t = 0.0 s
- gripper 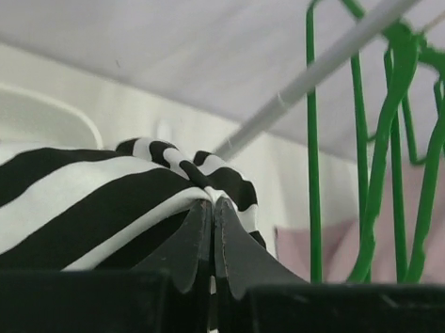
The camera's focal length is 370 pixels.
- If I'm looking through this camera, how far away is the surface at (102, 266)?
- 14.3 cm
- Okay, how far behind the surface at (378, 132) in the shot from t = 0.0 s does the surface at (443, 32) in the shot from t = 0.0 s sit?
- 38.3 cm
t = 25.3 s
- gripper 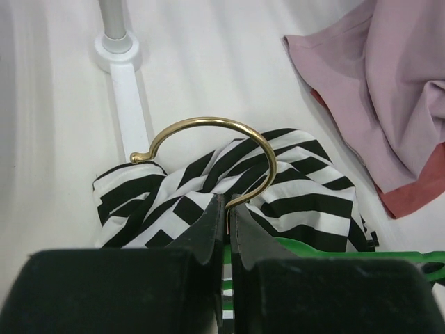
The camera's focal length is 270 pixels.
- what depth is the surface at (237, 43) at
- 42.2 cm
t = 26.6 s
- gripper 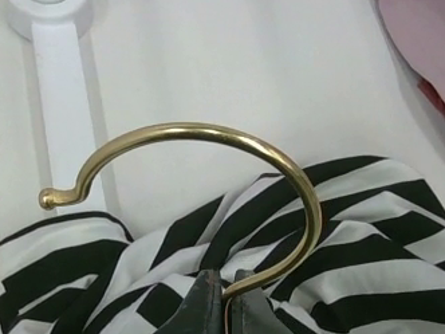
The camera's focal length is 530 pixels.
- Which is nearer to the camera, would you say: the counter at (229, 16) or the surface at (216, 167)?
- the surface at (216, 167)
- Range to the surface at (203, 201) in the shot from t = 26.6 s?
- 34.2 cm
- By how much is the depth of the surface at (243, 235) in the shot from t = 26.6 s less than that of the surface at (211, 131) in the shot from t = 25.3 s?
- 6.5 cm
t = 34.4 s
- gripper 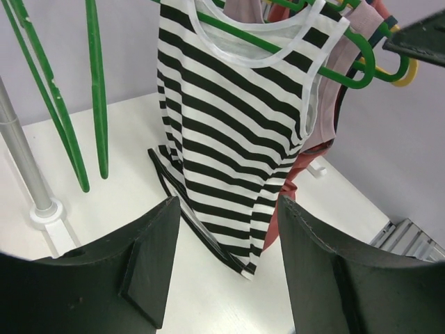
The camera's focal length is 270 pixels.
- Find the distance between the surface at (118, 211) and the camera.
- 56.7 cm
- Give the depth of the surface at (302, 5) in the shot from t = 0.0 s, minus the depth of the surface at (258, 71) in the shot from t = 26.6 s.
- 22.6 cm
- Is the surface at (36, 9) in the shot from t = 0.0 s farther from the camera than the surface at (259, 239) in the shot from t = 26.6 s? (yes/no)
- yes
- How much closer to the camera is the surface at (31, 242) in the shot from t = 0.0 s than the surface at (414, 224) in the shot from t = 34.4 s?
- 60.3 cm
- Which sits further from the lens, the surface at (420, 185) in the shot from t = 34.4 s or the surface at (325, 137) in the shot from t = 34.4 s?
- the surface at (420, 185) in the shot from t = 34.4 s
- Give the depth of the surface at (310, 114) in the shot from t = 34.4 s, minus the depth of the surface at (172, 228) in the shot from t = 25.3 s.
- 19.8 cm
